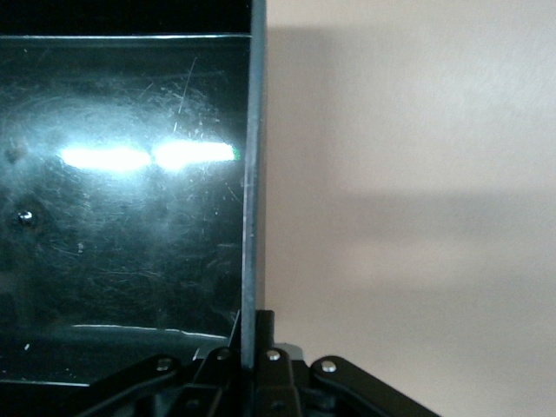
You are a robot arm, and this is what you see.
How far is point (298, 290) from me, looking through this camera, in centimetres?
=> 22.9 centimeters
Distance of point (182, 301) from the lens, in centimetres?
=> 21.7 centimeters
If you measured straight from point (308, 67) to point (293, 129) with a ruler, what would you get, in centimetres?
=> 3.9 centimeters
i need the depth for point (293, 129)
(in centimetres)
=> 21.2 centimeters
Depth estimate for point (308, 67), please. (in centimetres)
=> 20.5 centimeters
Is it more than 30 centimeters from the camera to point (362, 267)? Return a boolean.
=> false
